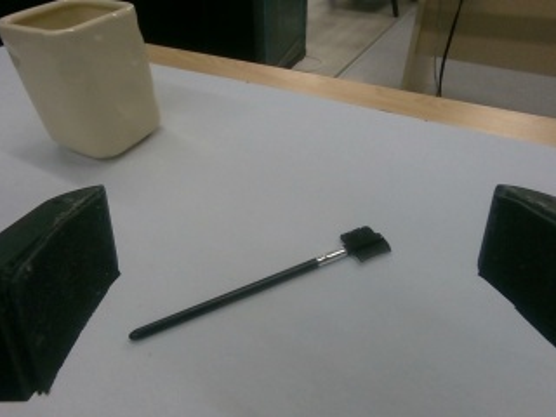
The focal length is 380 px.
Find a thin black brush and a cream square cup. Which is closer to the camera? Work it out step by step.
Thin black brush: at (259, 284), depth: about 21.9 cm
Cream square cup: at (82, 75), depth: about 27.3 cm
Comparison: 21.9 < 27.3
Answer: thin black brush
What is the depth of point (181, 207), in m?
0.278
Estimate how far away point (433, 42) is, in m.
1.379
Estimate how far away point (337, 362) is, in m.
0.186
